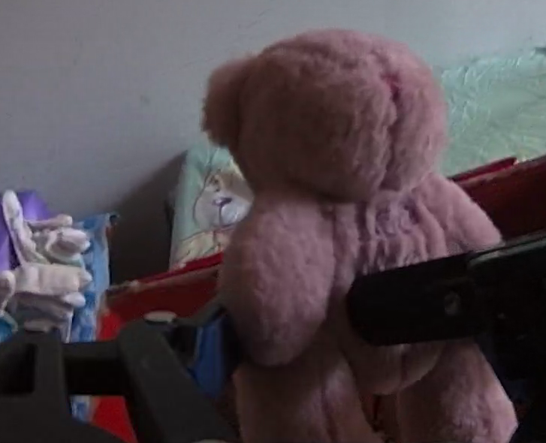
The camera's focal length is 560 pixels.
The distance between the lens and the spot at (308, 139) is 13cm.
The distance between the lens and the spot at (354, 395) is 12cm.
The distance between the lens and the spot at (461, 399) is 12cm.
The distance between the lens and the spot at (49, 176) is 71cm.
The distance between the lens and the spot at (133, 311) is 30cm.
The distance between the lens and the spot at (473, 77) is 63cm.
